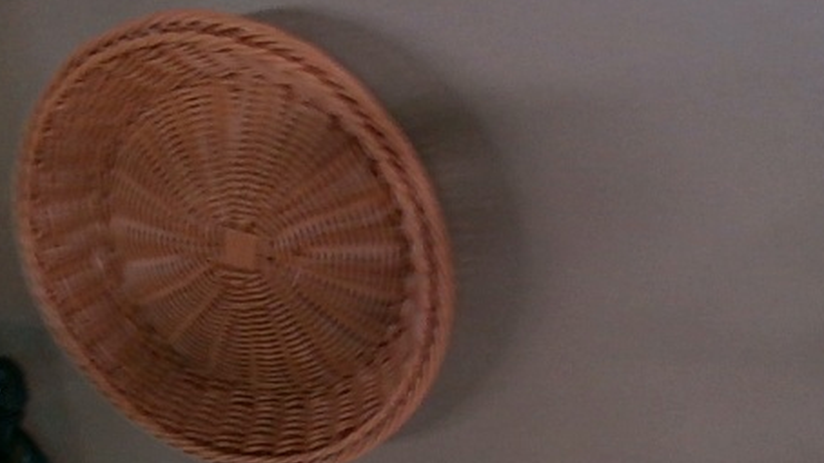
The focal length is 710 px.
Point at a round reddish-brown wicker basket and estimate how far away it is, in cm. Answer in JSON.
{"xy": [231, 220], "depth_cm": 46.1}
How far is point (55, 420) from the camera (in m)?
0.590
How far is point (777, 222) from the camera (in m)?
0.388
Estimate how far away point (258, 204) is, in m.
0.451
